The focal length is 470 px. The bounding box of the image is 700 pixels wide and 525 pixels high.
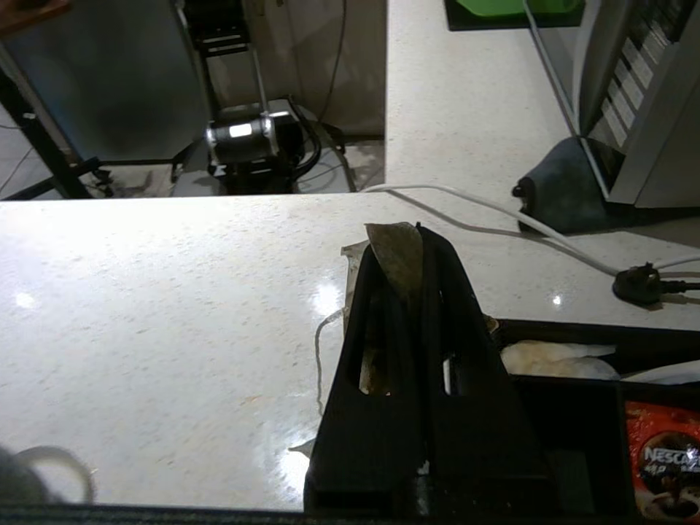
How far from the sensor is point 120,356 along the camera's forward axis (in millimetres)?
437

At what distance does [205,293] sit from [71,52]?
4.845 ft

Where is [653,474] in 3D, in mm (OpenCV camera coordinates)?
(193, 135, 286)

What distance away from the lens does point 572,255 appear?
456 millimetres

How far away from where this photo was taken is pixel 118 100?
1666 millimetres

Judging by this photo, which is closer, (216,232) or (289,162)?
(216,232)

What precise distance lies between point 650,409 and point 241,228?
41.3 cm

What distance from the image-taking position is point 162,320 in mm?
457

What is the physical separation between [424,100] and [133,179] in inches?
63.27

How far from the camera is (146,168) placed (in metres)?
1.955

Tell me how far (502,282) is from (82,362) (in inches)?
15.71

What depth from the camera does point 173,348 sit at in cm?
43.5

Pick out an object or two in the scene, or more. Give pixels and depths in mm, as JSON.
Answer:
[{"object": "tea bag", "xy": [397, 259], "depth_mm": 106}]

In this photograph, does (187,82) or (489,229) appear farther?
(187,82)

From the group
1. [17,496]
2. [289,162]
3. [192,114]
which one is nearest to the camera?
[17,496]

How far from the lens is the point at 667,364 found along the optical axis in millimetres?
308

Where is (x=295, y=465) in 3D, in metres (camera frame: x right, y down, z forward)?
(-0.041, 0.155, 0.355)

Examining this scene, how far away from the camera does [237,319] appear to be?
1.470 feet
